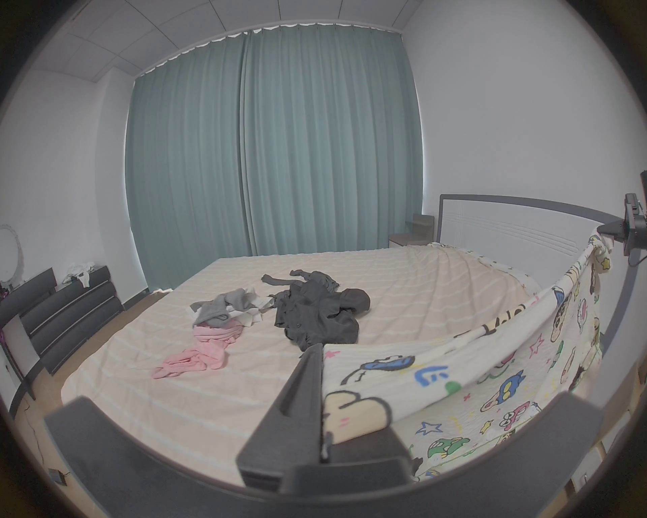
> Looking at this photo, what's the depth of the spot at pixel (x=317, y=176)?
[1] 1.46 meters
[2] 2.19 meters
1
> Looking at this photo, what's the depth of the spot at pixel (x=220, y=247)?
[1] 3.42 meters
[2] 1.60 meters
2
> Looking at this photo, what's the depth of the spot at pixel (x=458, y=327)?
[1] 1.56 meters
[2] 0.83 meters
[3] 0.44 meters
3
